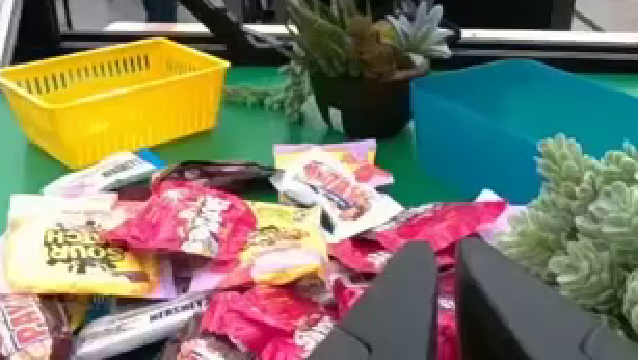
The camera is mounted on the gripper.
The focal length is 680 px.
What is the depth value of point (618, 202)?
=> Roughly 20 centimetres.
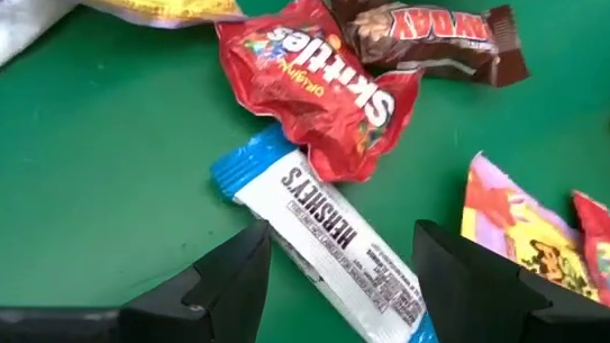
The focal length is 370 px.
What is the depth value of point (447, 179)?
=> Roughly 16 centimetres.
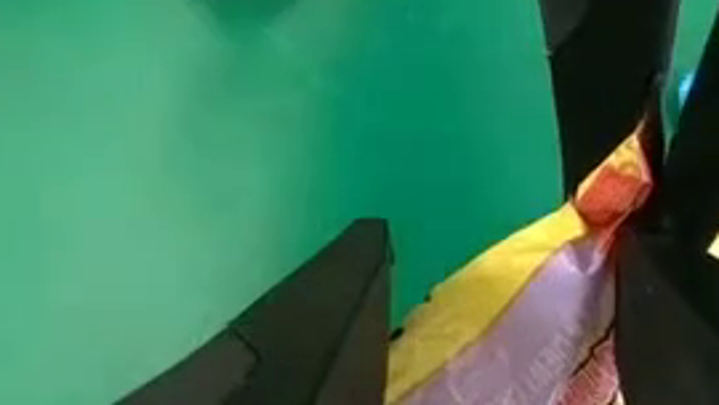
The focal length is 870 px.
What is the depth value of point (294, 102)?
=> Roughly 19 centimetres.
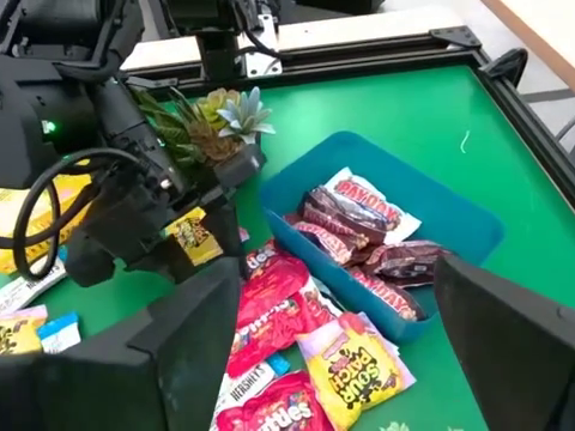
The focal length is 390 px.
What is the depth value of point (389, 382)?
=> Roughly 29 centimetres.
